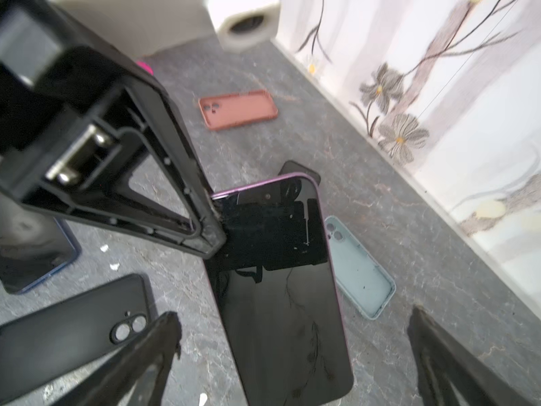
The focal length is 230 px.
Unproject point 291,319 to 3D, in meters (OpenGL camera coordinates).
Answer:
(0.013, -0.064, -0.136)

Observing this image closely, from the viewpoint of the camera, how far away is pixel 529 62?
0.276 m

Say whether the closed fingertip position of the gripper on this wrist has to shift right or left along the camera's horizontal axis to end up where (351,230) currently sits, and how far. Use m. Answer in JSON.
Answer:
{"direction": "right", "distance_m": 0.135}

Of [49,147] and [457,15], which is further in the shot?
[457,15]

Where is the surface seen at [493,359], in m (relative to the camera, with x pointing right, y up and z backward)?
(0.340, -0.224, -0.326)

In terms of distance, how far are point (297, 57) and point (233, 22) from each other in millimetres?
595

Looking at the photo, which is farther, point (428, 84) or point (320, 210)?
point (428, 84)

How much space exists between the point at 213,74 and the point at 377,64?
354 millimetres

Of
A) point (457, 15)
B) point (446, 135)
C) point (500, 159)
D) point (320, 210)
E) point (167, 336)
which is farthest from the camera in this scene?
point (446, 135)

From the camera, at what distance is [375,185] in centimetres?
44.0

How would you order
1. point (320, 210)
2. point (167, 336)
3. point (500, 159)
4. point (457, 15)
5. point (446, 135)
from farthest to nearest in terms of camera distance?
point (446, 135), point (500, 159), point (457, 15), point (320, 210), point (167, 336)

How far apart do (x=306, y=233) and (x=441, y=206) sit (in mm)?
480

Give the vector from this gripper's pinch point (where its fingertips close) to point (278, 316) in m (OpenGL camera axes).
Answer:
(-0.003, -0.015, -0.040)

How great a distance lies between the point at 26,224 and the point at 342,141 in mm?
519

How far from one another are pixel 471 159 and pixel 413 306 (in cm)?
27.0

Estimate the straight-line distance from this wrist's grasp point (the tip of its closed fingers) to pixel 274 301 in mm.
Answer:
39

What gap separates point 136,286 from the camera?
1.042 feet

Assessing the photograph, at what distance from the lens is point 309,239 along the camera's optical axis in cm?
12.9

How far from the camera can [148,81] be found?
0.108m

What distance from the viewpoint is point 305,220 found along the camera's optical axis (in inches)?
5.03

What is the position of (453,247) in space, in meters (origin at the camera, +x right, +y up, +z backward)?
(0.342, -0.078, -0.401)

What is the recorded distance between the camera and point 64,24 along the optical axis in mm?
75

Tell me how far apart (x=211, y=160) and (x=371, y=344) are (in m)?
0.371

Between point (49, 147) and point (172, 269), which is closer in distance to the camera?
point (49, 147)

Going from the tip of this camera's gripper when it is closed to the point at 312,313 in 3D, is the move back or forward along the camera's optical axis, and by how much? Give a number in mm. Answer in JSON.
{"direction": "forward", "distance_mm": 40}

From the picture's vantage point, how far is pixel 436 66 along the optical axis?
0.364 metres

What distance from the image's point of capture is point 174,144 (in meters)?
0.107
